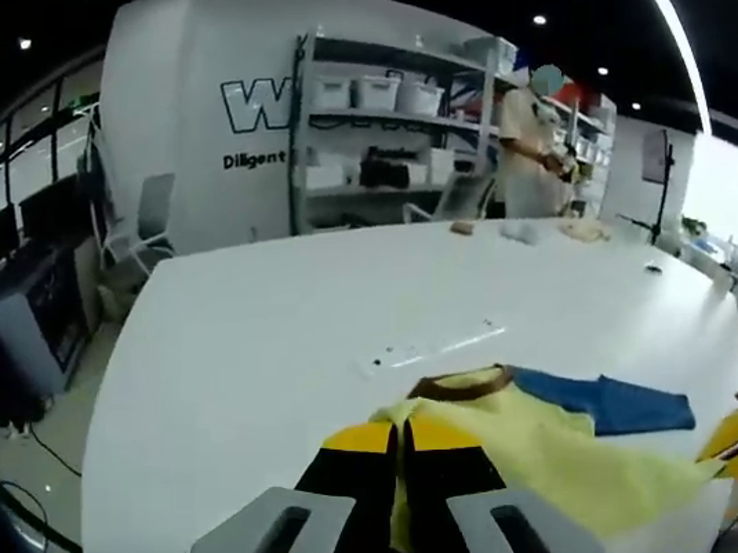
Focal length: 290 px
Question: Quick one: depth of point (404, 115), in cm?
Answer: 183.9cm

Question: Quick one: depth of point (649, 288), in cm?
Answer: 63.6cm

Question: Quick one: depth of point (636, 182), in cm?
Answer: 310.7cm

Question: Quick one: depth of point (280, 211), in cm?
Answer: 242.7cm

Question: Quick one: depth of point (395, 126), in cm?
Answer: 250.3cm

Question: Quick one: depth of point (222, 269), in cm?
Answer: 68.5cm

